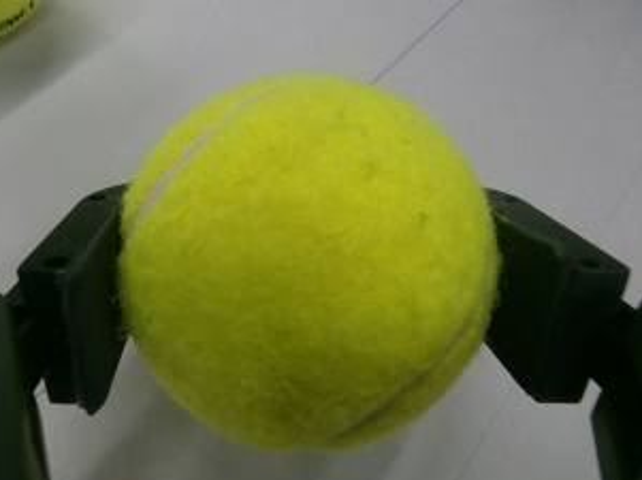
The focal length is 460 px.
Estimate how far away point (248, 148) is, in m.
0.07
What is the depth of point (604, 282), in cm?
7.4
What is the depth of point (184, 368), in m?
0.08
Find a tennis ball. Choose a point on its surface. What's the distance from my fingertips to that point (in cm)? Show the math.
Where the fingertips would meet: at (287, 236), depth ≈ 10.8 cm
Tennis ball: at (308, 257), depth ≈ 7.0 cm
Ahead = object depth - fingertip depth = 7.0 - 10.8 = -3.8 cm
Right of the fingertips ≈ 0.2 cm
Down from the fingertips ≈ 0.5 cm
Distance = √(ahead² + right² + down²) = √((-3.8)² + 0.2² + 0.5²) = 3.8 cm
